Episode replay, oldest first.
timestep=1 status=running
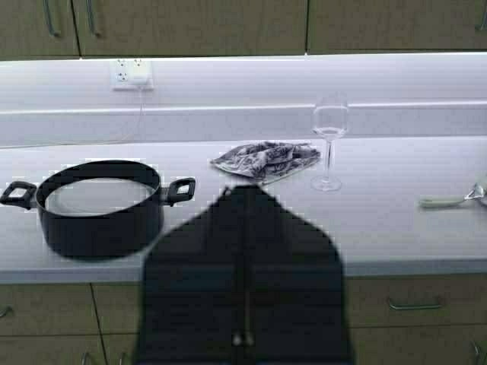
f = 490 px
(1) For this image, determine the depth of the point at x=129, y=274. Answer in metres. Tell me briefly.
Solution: Somewhere near 0.809 m.
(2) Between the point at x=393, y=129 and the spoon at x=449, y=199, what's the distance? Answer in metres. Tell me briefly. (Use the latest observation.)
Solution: Roughly 0.338 m in a straight line.
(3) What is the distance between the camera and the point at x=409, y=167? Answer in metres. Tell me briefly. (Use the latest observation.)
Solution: The depth is 1.142 m.
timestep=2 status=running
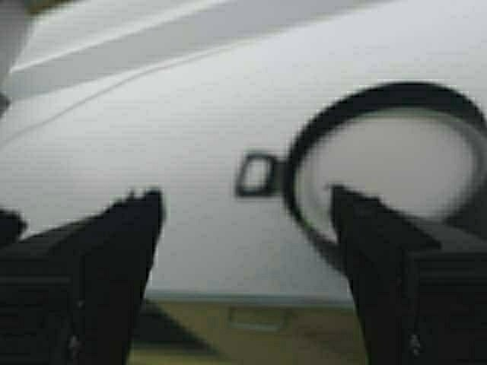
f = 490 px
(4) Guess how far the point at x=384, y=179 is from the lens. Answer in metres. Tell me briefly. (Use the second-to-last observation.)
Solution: Roughly 1.082 m from the viewpoint.
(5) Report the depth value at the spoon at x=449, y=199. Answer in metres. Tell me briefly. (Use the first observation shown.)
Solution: About 0.998 m.
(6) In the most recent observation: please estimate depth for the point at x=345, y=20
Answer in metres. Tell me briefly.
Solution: About 0.806 m from the camera.
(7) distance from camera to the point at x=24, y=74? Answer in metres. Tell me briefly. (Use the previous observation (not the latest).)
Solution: Close to 1.163 m.
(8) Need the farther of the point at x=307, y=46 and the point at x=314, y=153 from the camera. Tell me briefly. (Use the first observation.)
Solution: The point at x=314, y=153, by depth.
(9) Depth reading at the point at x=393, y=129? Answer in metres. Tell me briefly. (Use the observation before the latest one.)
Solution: Roughly 1.288 m from the viewpoint.
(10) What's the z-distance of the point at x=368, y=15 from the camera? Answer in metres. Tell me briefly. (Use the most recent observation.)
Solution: Approximately 0.789 m.
